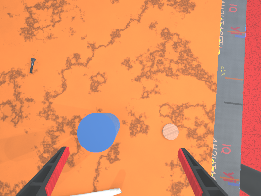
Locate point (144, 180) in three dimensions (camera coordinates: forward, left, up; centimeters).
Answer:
(16.9, -1.5, -9.3)

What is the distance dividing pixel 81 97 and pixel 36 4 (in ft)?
0.470

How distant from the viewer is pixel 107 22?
0.616ft

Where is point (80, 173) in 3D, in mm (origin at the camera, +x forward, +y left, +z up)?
(167, 58, -88)

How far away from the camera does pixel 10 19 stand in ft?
0.605

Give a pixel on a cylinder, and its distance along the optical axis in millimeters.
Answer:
[98,131], 107 millimeters

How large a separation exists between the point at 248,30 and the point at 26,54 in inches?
60.19

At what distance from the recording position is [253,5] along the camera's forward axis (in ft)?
3.996

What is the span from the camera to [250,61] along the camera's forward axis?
116.8cm

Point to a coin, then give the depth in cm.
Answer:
[170,131], 17.4 cm

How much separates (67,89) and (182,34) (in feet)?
0.526

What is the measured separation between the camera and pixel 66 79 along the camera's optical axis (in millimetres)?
178

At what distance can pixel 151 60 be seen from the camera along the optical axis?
0.603ft

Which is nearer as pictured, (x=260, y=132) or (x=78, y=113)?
(x=78, y=113)

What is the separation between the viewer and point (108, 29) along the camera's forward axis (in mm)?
187

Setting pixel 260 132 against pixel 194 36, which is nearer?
pixel 194 36

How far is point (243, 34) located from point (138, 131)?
0.588ft

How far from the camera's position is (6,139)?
0.553 ft

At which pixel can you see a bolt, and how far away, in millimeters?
[32,65], 176 millimeters
